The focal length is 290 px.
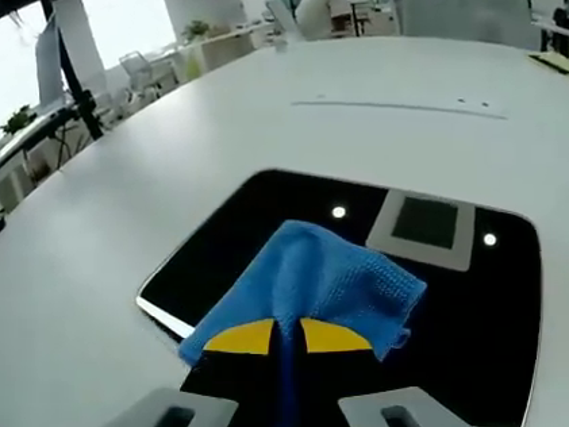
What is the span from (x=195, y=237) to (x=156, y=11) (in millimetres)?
5475

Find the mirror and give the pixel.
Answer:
[458, 308]

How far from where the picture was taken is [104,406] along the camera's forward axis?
0.112m

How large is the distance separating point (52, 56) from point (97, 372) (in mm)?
732

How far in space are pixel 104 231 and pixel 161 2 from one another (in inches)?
218.22

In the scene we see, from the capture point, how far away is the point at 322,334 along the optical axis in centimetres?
9.9

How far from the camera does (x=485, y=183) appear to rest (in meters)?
0.184

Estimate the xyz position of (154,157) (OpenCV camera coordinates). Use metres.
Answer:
(-0.177, -0.075, 0.356)

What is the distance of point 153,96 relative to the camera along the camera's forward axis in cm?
342.4

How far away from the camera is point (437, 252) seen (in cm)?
14.7

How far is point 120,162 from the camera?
1.237 ft

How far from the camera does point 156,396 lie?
0.056 metres

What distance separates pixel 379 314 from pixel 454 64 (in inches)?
21.49

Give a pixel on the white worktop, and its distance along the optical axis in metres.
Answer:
(93, 254), 0.221 metres

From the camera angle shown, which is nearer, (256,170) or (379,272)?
(379,272)

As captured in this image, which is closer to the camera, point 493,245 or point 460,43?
point 493,245

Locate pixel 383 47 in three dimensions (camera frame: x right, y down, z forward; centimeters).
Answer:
(25.9, -41.8, 61.0)

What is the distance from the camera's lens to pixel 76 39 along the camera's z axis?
2893 millimetres

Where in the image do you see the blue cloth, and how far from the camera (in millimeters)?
(312,284), 123 millimeters
